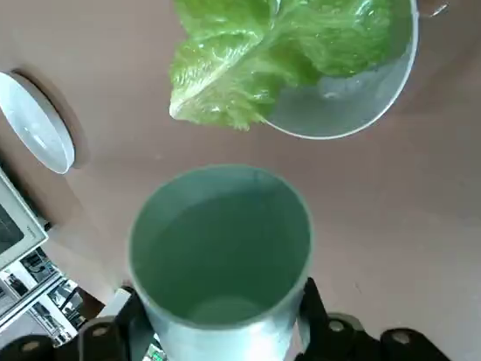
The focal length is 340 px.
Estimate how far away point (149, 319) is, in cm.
12.4
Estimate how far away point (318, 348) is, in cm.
9.3
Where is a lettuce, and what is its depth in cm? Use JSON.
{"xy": [264, 33], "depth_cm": 18.9}
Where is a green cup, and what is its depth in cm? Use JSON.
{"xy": [220, 246], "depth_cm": 15.6}
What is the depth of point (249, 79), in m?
0.21
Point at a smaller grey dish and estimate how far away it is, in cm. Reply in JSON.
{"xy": [343, 102], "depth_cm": 21.2}
